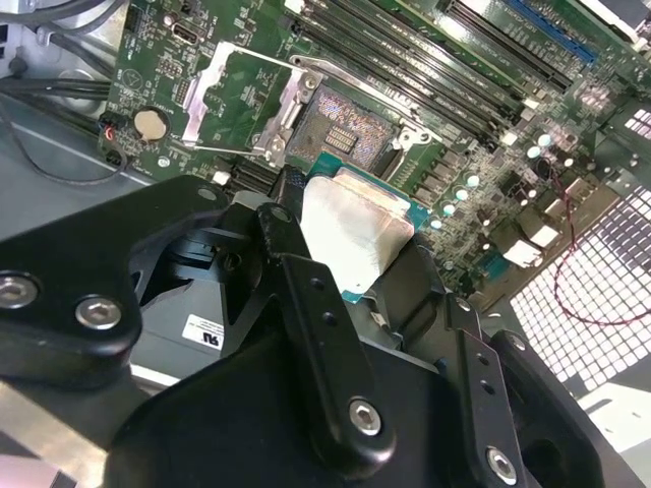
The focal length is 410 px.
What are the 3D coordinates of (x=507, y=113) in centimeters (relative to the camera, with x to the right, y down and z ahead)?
(11.3, -7.9, 24.6)

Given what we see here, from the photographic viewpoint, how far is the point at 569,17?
177mm

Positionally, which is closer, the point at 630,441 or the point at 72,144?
the point at 72,144

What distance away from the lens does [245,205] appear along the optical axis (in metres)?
0.117

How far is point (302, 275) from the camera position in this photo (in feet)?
0.283

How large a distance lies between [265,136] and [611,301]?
22.9 cm

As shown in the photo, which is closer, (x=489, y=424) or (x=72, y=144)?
(x=489, y=424)

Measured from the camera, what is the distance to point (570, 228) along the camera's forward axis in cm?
27.1

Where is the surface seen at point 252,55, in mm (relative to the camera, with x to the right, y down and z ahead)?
(-42, -110, 237)

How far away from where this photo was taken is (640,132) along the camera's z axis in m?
0.230

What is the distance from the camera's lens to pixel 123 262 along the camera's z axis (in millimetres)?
71

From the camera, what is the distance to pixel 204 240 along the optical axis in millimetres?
100

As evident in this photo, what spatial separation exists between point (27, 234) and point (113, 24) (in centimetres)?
23.1

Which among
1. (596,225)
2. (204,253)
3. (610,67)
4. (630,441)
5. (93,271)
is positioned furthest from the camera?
(630,441)

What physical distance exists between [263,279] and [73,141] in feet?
0.824

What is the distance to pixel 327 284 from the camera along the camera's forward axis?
0.287 ft

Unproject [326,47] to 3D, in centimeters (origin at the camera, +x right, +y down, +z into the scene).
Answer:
(0.1, -11.3, 23.3)

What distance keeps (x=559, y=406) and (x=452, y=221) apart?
0.716ft

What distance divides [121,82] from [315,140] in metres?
0.126

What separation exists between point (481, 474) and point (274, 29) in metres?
0.236

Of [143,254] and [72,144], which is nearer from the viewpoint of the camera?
[143,254]

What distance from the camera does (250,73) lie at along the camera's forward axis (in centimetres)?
24.4

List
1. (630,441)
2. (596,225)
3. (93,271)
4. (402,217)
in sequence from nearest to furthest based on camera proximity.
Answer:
(93,271) → (402,217) → (596,225) → (630,441)
